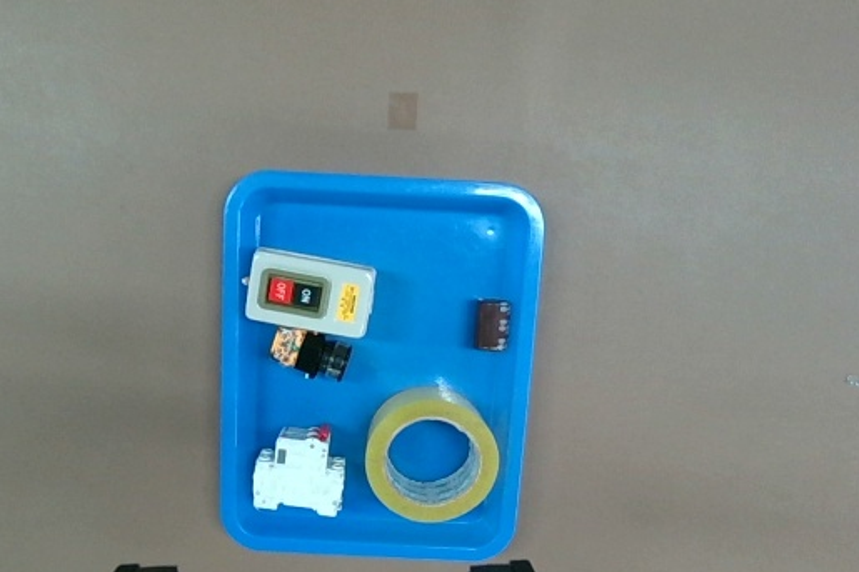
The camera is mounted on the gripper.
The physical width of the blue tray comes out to 263 millimeters.
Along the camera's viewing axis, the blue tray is 563 millimeters out.
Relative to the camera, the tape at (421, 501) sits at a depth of 564 millimeters.
